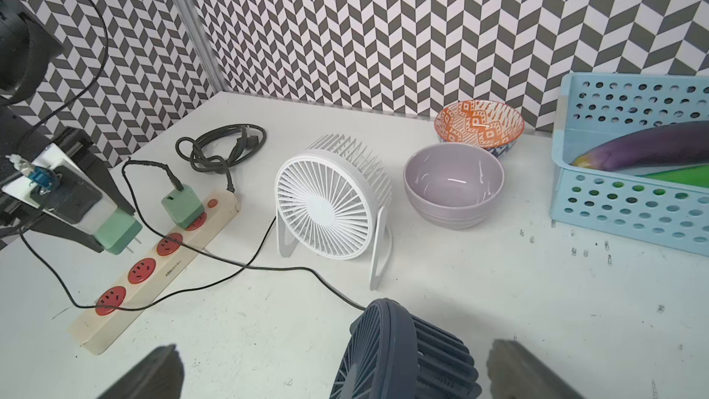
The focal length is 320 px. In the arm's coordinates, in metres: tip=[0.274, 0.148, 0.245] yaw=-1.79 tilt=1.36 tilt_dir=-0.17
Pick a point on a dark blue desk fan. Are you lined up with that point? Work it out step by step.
Dark blue desk fan: at (392, 383)
Where the gripper would land if lowered straight down: below the picture
Gap right in the picture ≈ 0.023 m
Gap up in the picture ≈ 0.024 m
Picture right, in the arm's axes = (cos(yaw), sin(yaw)) = (cos(-1.79), sin(-1.79)) = (-0.217, -0.976)
Picture up, in the arm's axes = (-sin(yaw), cos(yaw)) = (0.976, -0.217)
Move = gap right * picture right + gap up * picture up = 0.023 * (-0.217, -0.976) + 0.024 * (0.976, -0.217) = (0.018, -0.028) m
New position = tip + move = (0.274, 0.148) + (0.018, -0.028) = (0.292, 0.120) m
Length of the move = sqrt(0.018^2 + (-0.028)^2) = 0.033 m
Lined up (within 0.02 m)? 0.033 >= 0.02, so no
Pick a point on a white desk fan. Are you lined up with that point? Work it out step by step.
White desk fan: at (323, 205)
Where the gripper would land if lowered straight down: below the picture
Gap right in the picture ≈ -0.018 m
Gap up in the picture ≈ 0.199 m
Picture right, in the arm's axes = (cos(yaw), sin(yaw)) = (cos(-1.79), sin(-1.79)) = (-0.217, -0.976)
Picture up, in the arm's axes = (-sin(yaw), cos(yaw)) = (0.976, -0.217)
Move = gap right * picture right + gap up * picture up = -0.018 * (-0.217, -0.976) + 0.199 * (0.976, -0.217) = (0.198, -0.026) m
New position = tip + move = (0.274, 0.148) + (0.198, -0.026) = (0.472, 0.122) m
Length of the move = sqrt(0.198^2 + (-0.026)^2) = 0.200 m
Lined up (within 0.02 m)? 0.200 >= 0.02, so no
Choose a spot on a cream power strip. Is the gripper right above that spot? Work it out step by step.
Cream power strip: at (176, 264)
Where the gripper would land if lowered straight down: below the picture
Gap right in the picture ≈ -0.235 m
Gap up in the picture ≈ 0.216 m
Picture right, in the arm's axes = (cos(yaw), sin(yaw)) = (cos(-1.79), sin(-1.79)) = (-0.217, -0.976)
Picture up, in the arm's axes = (-sin(yaw), cos(yaw)) = (0.976, -0.217)
Move = gap right * picture right + gap up * picture up = -0.235 * (-0.217, -0.976) + 0.216 * (0.976, -0.217) = (0.262, 0.182) m
New position = tip + move = (0.274, 0.148) + (0.262, 0.182) = (0.536, 0.330) m
Length of the move = sqrt(0.262^2 + 0.182^2) = 0.319 m
Lined up (within 0.02 m)? 0.319 >= 0.02, so no
